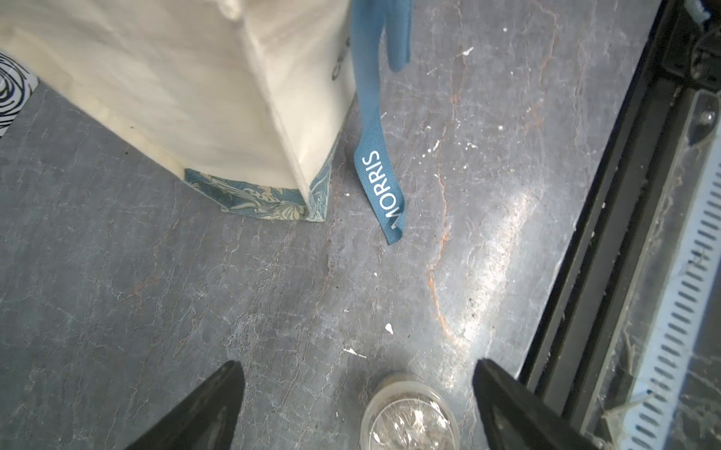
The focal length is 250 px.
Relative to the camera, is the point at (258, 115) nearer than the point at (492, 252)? Yep
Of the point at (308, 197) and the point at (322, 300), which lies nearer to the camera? point at (308, 197)
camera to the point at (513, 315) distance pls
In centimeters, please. 26.7
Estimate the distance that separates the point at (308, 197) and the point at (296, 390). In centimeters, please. 19.7
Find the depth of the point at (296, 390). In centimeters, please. 26.9
